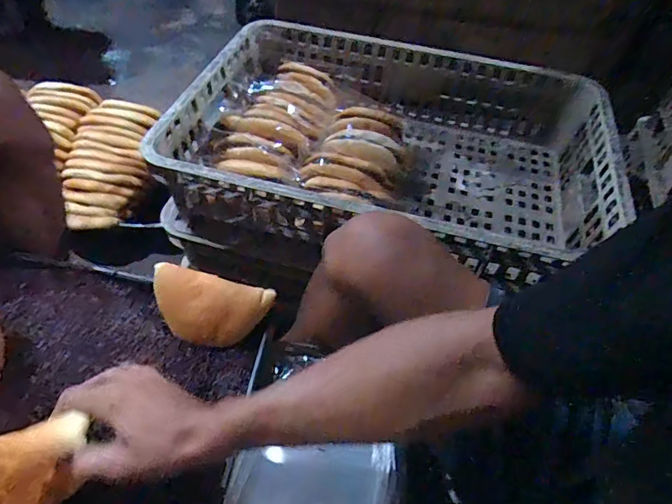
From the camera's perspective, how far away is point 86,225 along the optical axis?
0.865 m

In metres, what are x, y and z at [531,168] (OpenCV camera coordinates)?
(0.355, -0.152, 0.796)

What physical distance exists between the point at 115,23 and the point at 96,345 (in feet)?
4.971

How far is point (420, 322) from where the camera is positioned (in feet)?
1.072

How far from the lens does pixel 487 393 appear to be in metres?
0.299

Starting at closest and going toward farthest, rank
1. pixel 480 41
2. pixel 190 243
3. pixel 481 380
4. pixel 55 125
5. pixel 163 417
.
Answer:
pixel 481 380, pixel 163 417, pixel 190 243, pixel 480 41, pixel 55 125

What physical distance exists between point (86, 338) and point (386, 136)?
0.498 metres

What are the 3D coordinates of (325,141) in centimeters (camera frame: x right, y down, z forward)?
(-1.7, -17.6, 69.4)

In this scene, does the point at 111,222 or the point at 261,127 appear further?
the point at 111,222

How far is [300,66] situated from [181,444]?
2.226 feet

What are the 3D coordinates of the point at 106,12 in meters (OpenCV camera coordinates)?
(-0.816, -0.852, 1.553)

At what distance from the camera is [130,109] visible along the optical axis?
1062 mm

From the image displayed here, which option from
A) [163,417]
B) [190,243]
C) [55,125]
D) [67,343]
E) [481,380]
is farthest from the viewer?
[55,125]

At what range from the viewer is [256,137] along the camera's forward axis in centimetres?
66.5

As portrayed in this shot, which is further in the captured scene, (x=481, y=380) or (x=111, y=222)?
(x=111, y=222)

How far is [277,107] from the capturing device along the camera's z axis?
0.729 metres

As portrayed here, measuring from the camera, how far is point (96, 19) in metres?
1.560

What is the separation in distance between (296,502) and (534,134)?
73.3 cm

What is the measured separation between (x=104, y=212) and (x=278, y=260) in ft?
1.600

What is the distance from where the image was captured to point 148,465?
327mm

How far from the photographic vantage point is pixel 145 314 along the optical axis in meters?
0.527

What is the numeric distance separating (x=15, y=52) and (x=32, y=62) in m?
0.071

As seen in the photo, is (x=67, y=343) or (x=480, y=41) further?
(x=480, y=41)
